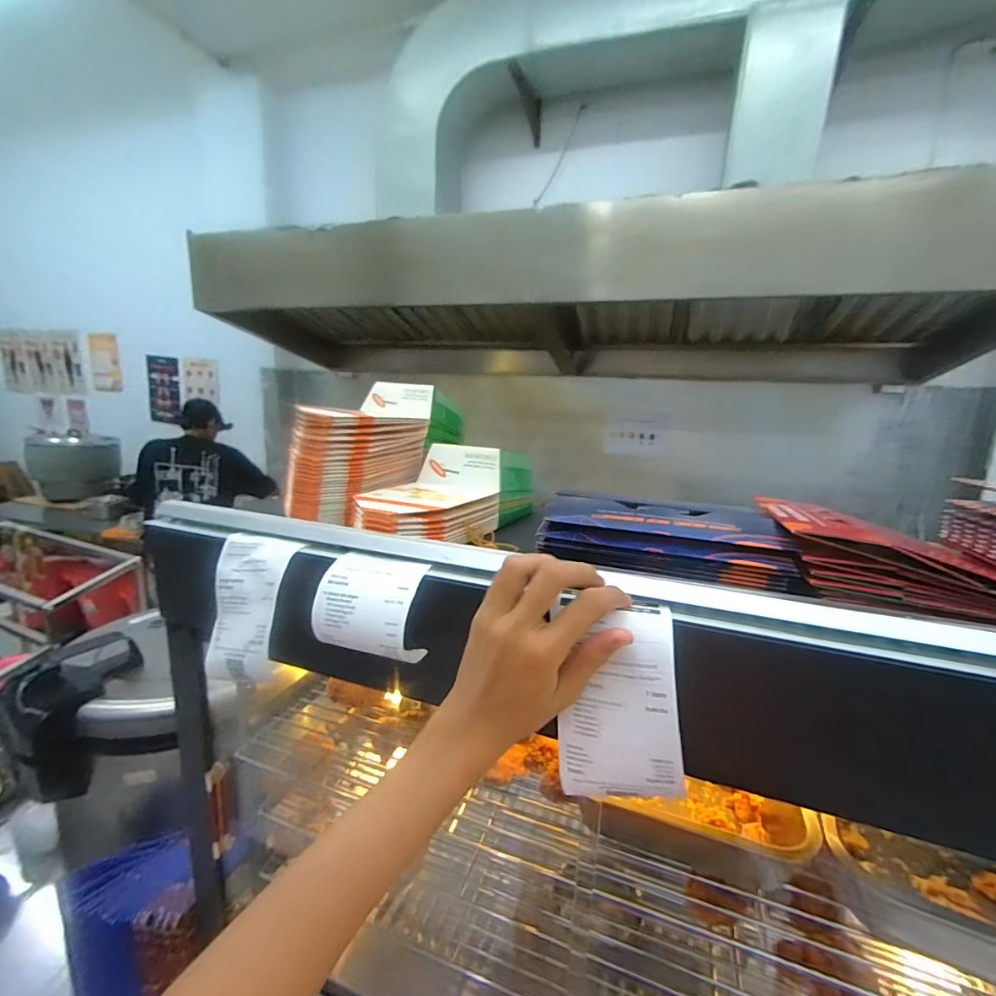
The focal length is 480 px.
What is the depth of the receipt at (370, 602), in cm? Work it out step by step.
Endpoints: (314, 635), (429, 566)
Real size ≈ 10.2 cm
Apparent size = √((429 - 314)² + (635 - 566)²) = 134 px
Distance from the camera = focal length · real size / apparent size = 480 · 10.2 / 134 = 36.5 cm
